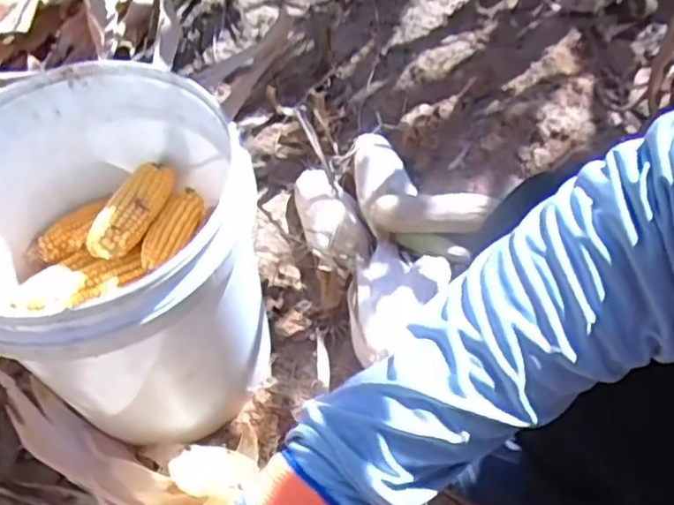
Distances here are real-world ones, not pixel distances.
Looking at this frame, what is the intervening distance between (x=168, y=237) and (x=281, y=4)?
80.4cm

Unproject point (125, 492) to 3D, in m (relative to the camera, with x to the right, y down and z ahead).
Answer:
(-0.226, 0.257, 0.700)

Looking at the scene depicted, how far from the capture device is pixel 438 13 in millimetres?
1251

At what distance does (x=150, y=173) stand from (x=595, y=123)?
682mm

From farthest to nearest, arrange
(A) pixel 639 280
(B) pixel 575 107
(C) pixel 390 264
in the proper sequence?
(B) pixel 575 107 > (C) pixel 390 264 > (A) pixel 639 280

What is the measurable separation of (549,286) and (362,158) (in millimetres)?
740

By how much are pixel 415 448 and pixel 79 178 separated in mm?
563

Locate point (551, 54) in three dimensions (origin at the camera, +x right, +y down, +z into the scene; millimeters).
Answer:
(360, -333, 1097)

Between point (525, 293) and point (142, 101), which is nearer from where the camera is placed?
point (525, 293)

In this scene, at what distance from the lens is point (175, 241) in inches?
26.64

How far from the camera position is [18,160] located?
665mm

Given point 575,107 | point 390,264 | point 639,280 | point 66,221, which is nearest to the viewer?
point 639,280

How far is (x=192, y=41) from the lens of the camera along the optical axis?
120.3 centimetres

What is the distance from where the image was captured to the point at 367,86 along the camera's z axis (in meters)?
1.14

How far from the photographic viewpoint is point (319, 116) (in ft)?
3.30

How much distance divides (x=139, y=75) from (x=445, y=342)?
1.488 ft

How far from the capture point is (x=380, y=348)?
789mm

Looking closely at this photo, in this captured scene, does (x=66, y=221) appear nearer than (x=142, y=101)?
No

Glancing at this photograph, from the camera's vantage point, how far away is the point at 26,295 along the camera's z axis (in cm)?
67.1

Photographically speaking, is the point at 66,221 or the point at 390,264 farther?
the point at 390,264

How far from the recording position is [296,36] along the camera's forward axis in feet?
3.90

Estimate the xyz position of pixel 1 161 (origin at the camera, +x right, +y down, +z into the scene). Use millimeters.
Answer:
(-334, -91, 650)

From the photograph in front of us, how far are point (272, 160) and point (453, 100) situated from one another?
30.5 cm
